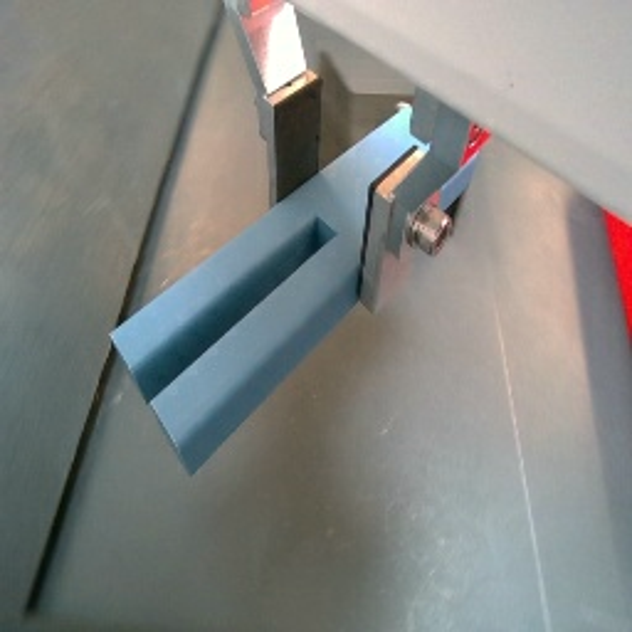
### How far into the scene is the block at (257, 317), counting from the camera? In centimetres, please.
12.7 centimetres.

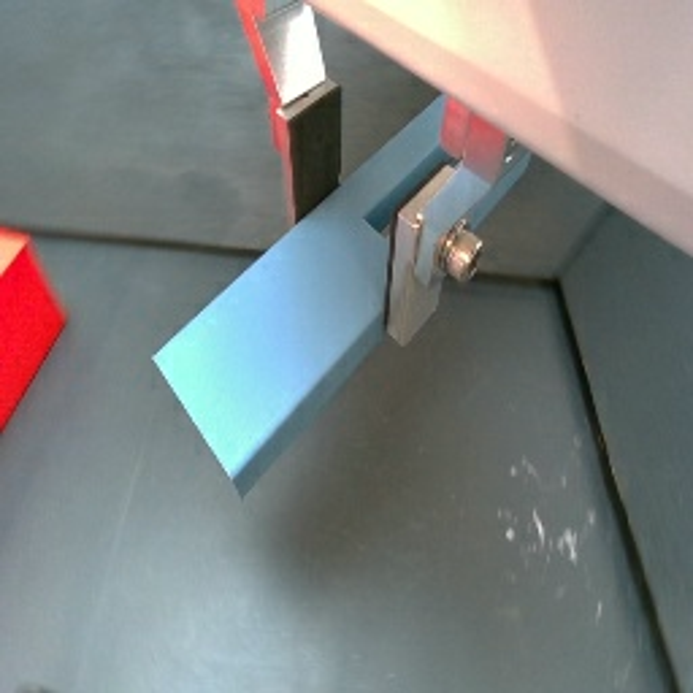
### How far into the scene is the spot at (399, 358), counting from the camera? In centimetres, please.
26.1 centimetres.

